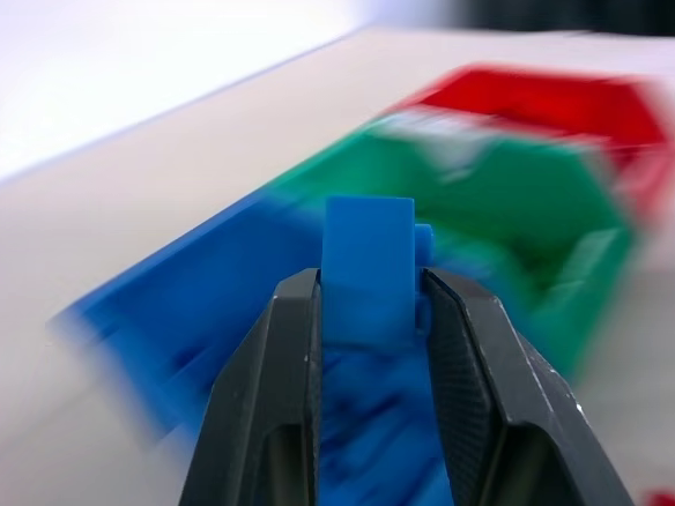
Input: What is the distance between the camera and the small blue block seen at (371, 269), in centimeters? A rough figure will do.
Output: 9
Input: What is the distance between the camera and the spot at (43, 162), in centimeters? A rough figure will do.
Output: 55
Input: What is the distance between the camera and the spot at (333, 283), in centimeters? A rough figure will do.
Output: 9
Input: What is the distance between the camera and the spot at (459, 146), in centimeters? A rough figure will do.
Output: 30
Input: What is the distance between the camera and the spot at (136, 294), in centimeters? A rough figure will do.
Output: 21
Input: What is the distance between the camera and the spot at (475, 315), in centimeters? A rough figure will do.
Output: 7
